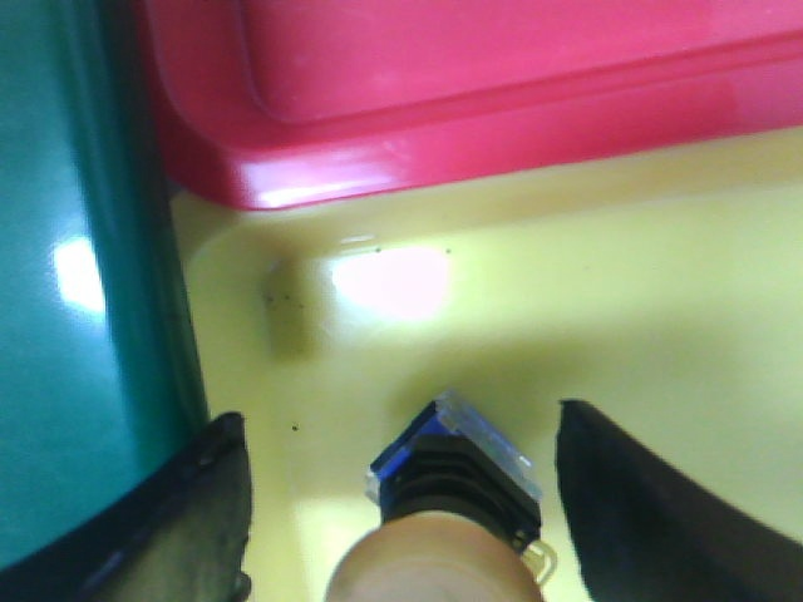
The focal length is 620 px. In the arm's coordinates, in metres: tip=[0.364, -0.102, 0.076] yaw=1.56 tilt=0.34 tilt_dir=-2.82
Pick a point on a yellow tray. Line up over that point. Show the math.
Yellow tray: pixel (631, 285)
Where the gripper would land: (432, 397)
Error right in the picture ≈ 0.054 m
Error up in the picture ≈ 0.029 m
Picture right, in the arm's axes = (cos(yaw), sin(yaw)) = (cos(1.56), sin(1.56)) = (0.011, 1.000)
Picture up, in the arm's axes = (-sin(yaw), cos(yaw)) = (-1.000, 0.011)
Move = error right × picture right + error up × picture up = 0.054 × (0.011, 1.000) + 0.029 × (-1.000, 0.011) = (-0.028, 0.054) m
Goal = tip + move = (0.364, -0.102) + (-0.028, 0.054) = (0.336, -0.048) m
Distance to move = √((-0.028)² + 0.054²) = 0.061 m
Lined up before moving (within 0.02 m)? 0.061 ≥ 0.02, so no
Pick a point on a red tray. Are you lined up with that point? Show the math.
Red tray: pixel (291, 103)
Where the gripper would land: (432, 397)
Error right in the picture ≈ -0.039 m
Error up in the picture ≈ 0.082 m
Picture right, in the arm's axes = (cos(yaw), sin(yaw)) = (cos(1.56), sin(1.56)) = (0.011, 1.000)
Picture up, in the arm's axes = (-sin(yaw), cos(yaw)) = (-1.000, 0.011)
Move = error right × picture right + error up × picture up = -0.039 × (0.011, 1.000) + 0.082 × (-1.000, 0.011) = (-0.082, -0.038) m
Goal = tip + move = (0.364, -0.102) + (-0.082, -0.038) = (0.282, -0.140) m
Distance to move = √((-0.082)² + (-0.038)²) = 0.090 m
Lined up (within 0.02 m)? 0.090 ≥ 0.02, so no
